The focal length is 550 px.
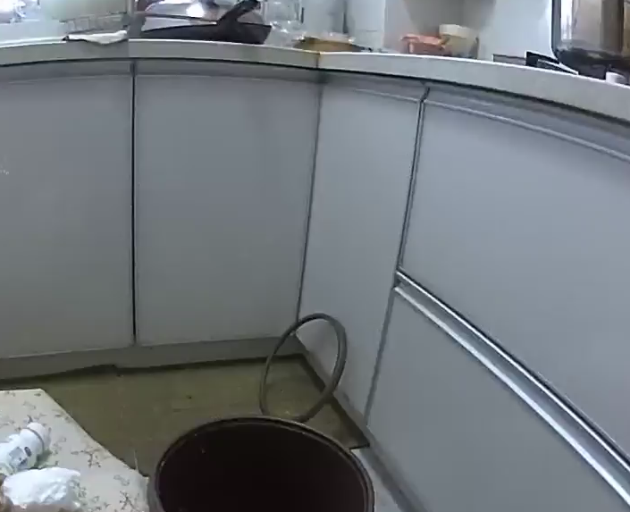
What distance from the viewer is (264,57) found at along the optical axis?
1.115 metres

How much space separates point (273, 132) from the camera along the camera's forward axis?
119.3cm

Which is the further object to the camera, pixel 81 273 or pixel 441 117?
pixel 81 273

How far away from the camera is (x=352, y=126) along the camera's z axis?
1.089m

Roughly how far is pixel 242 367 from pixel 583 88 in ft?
3.442

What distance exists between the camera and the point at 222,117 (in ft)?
3.729

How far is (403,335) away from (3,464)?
666 millimetres

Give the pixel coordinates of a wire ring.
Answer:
(306, 369)

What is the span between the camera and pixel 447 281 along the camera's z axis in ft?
2.724

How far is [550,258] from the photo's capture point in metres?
0.637

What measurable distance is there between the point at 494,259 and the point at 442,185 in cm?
16.0

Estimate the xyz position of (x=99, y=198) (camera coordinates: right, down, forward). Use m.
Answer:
(-0.436, -0.131, 1.082)

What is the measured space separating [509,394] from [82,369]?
0.976 m

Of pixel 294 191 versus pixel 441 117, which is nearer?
pixel 441 117

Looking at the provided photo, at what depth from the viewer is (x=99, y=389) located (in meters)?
1.164

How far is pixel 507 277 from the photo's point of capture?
0.711 meters

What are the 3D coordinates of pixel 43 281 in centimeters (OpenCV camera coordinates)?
(-57.6, 3.6, 108.2)

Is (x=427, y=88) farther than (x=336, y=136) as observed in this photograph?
No
